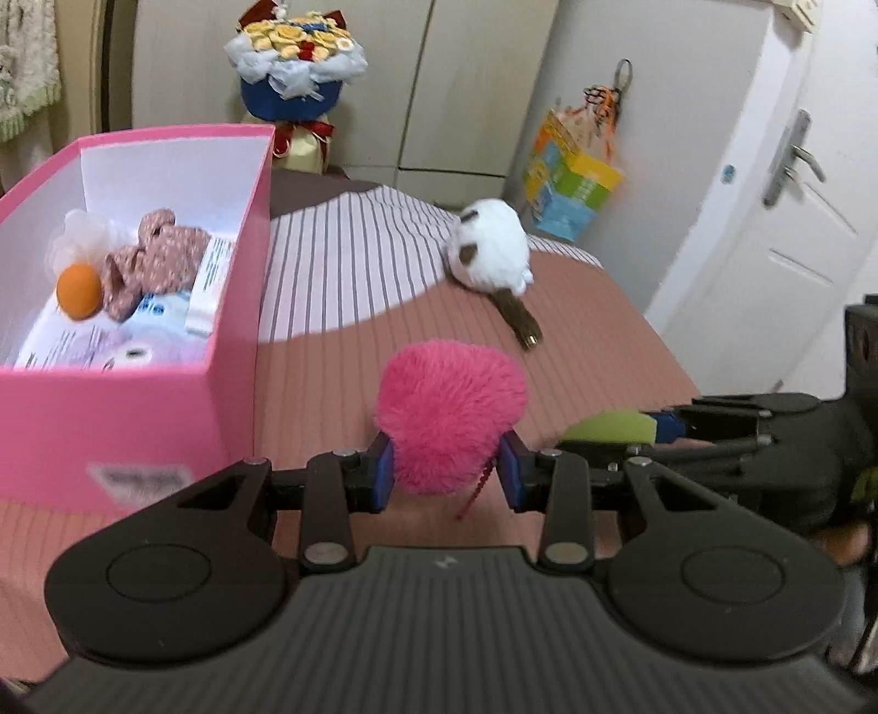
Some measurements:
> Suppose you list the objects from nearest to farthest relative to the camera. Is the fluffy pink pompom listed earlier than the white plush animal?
yes
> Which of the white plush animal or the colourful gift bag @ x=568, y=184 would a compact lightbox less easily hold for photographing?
the colourful gift bag
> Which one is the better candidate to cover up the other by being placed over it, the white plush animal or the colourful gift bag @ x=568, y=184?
the colourful gift bag
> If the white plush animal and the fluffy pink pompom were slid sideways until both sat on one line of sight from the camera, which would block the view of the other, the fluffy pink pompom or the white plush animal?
the fluffy pink pompom
